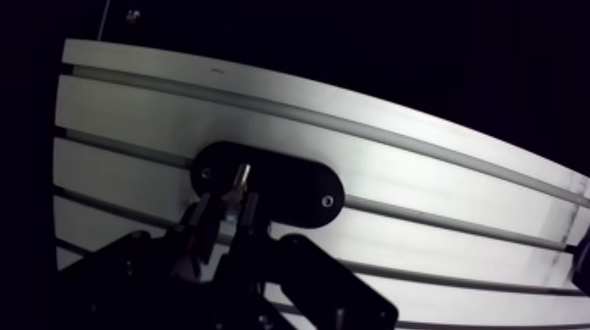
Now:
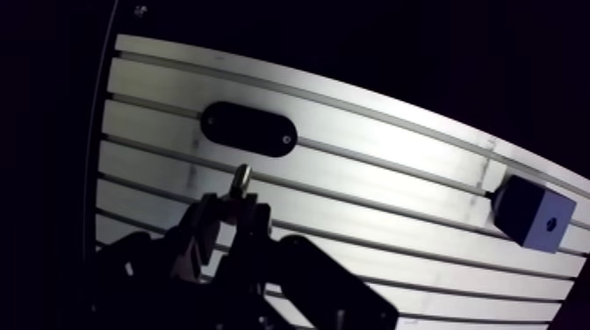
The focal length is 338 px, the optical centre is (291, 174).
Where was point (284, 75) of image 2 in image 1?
[321, 99]
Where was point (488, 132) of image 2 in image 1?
[580, 172]
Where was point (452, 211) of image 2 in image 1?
[532, 274]
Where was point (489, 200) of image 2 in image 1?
[571, 255]
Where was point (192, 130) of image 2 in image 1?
[179, 186]
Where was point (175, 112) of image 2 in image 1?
[152, 157]
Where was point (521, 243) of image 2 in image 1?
out of view
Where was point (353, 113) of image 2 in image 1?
[424, 156]
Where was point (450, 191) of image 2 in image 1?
[533, 251]
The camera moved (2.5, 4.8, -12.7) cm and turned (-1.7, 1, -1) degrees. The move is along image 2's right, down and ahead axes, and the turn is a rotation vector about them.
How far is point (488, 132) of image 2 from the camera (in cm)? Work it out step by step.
Match in image 1: (580, 172)
Lens distortion: too large to triangulate
Depth ≈ 36.4 cm
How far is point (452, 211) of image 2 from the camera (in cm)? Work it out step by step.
Match in image 1: (532, 274)
Lens distortion: too large to triangulate
Depth ≈ 38.8 cm
